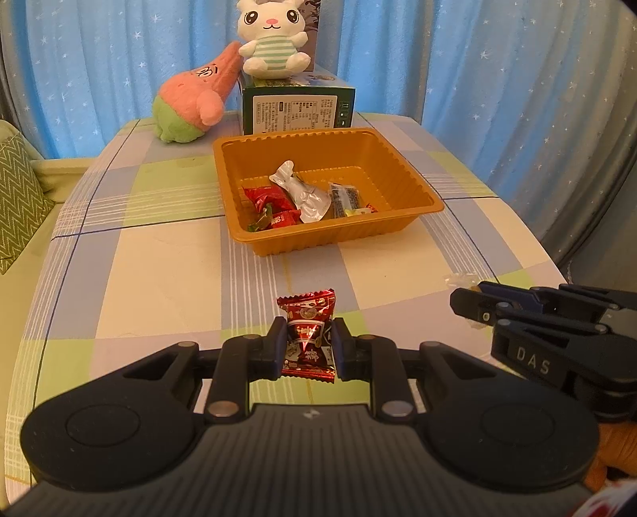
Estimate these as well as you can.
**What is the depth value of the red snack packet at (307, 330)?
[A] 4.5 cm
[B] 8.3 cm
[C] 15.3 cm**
[C]

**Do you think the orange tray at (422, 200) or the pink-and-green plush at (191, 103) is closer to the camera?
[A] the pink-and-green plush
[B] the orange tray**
[B]

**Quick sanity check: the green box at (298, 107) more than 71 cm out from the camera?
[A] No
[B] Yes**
[A]

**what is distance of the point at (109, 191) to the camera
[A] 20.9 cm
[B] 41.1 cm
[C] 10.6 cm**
[B]

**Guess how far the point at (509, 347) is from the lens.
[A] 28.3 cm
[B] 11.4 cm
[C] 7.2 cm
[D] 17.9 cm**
[B]

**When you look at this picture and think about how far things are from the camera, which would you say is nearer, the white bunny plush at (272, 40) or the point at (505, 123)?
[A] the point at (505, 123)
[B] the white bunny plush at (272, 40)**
[B]

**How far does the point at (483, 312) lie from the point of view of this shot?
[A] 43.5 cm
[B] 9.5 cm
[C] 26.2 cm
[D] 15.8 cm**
[D]

